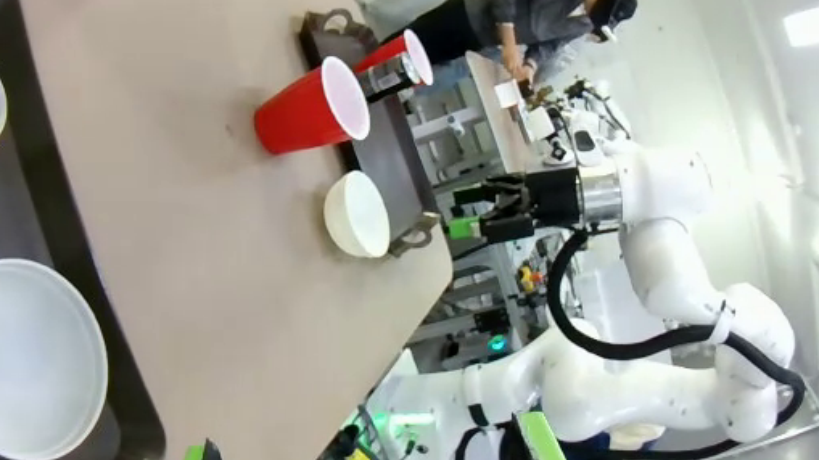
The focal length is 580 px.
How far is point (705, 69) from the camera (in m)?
3.630
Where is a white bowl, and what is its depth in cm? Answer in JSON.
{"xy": [20, 354], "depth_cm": 33.8}
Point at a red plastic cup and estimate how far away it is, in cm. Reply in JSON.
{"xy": [324, 110], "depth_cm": 61.4}
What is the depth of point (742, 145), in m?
3.575
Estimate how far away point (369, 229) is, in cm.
78.0
